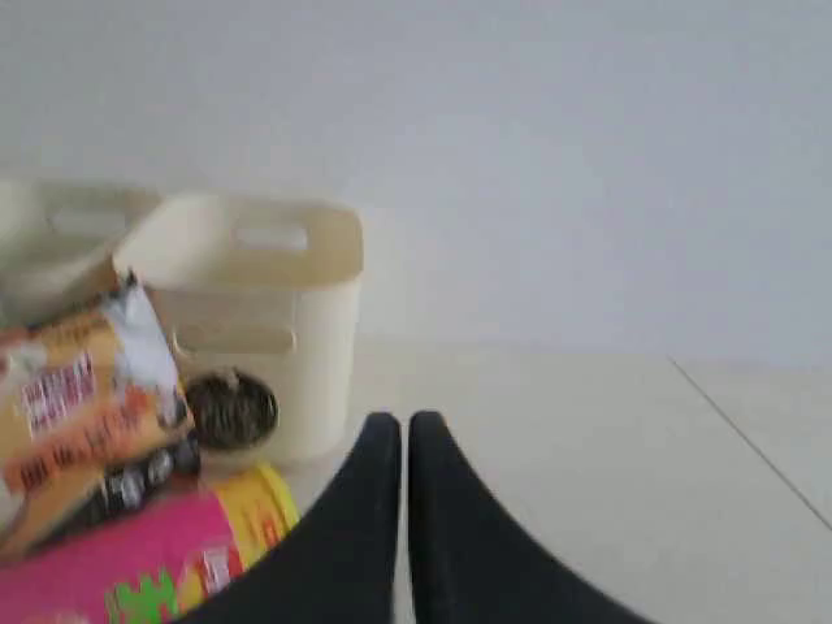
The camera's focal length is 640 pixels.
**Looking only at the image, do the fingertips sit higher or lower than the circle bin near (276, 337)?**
Lower

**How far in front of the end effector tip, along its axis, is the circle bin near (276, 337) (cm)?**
30.2 centimetres

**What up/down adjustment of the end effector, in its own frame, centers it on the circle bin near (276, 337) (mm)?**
Down by 117 millimetres

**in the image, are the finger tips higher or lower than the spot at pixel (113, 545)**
Higher

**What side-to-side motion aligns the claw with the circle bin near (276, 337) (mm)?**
Left by 91 millimetres

